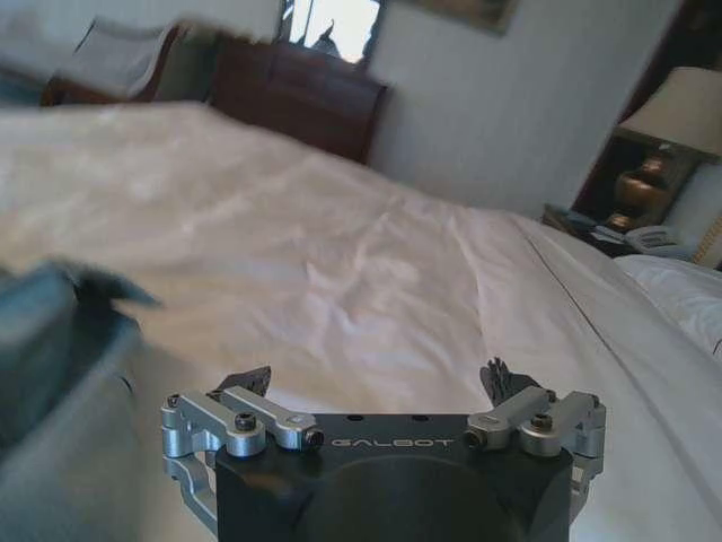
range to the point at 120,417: 306 mm
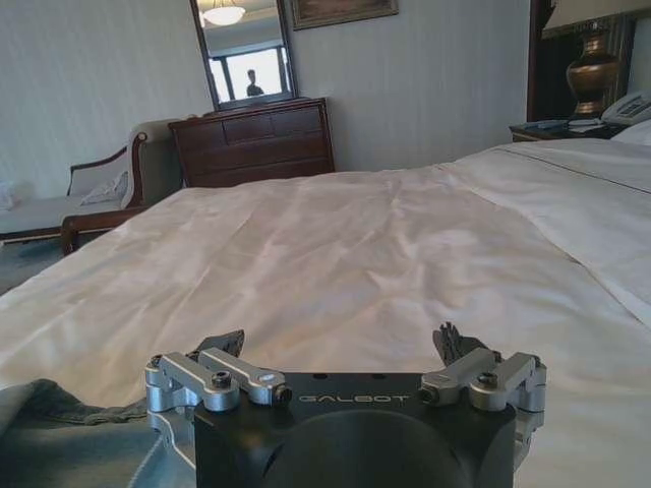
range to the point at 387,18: 3050 mm
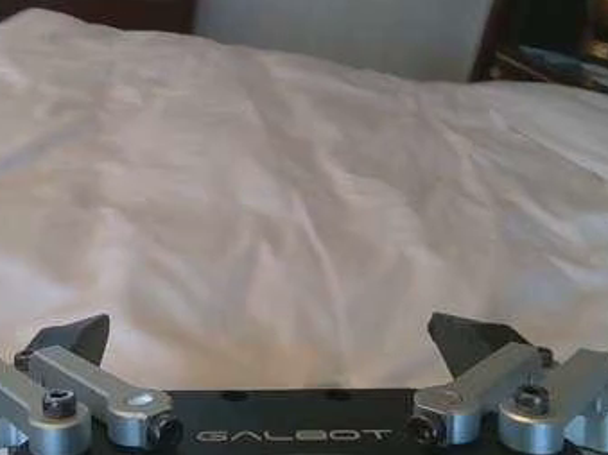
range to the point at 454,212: 901 mm
